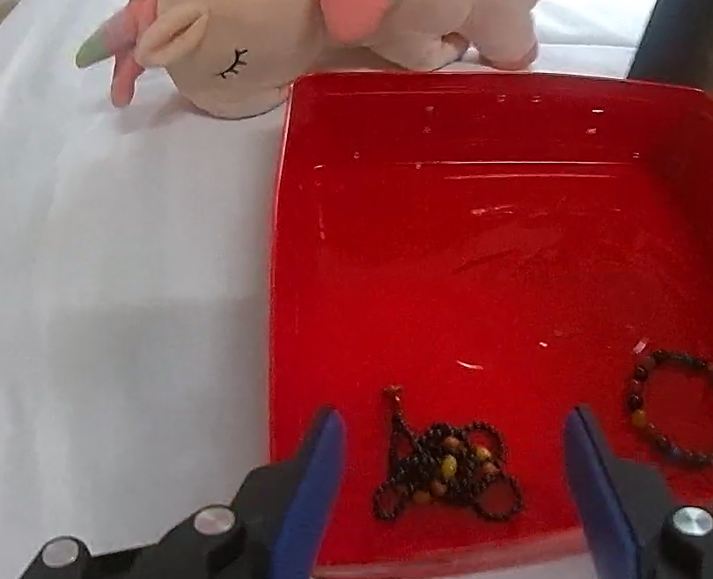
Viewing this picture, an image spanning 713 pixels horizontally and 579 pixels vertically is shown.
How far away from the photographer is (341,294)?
0.268 meters

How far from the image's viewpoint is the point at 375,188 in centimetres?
30.9

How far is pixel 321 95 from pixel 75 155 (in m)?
0.193

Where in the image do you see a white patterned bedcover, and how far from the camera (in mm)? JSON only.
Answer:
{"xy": [12, 327], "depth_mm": 262}

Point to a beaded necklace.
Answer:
[448,472]

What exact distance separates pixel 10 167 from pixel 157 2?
7.03 inches

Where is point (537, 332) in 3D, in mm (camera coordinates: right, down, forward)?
(88, 21, 253)

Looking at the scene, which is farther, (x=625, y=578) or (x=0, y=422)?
(x=0, y=422)

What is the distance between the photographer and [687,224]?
287 mm

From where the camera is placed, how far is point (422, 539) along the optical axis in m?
0.200

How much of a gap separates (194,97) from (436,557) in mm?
307

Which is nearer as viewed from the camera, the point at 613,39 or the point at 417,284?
the point at 417,284

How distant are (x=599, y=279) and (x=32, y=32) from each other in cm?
59.3

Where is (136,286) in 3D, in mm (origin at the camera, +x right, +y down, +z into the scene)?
(-119, -2, 275)

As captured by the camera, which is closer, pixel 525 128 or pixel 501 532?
pixel 501 532

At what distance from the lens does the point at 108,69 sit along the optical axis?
1.301 ft

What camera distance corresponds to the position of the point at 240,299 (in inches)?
10.56

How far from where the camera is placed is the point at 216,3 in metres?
0.255

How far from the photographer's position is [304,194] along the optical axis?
0.981 ft
